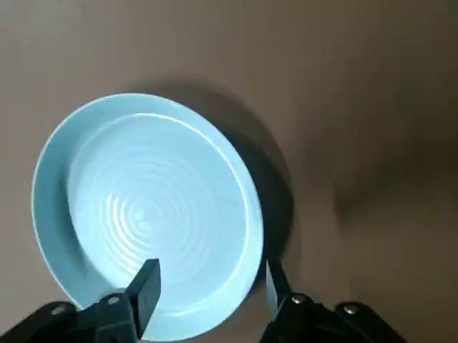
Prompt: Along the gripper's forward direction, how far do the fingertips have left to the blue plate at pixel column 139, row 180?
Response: 5 centimetres ahead.

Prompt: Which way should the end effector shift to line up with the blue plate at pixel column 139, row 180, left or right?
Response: From what I can see, left.

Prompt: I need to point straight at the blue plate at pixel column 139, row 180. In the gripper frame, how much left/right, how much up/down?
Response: It's 6 centimetres to the left and 4 centimetres up.

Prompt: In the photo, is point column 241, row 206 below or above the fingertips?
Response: In the photo, point column 241, row 206 is above the fingertips.

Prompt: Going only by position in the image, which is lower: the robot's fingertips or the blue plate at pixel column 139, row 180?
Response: The robot's fingertips are lower in the image.

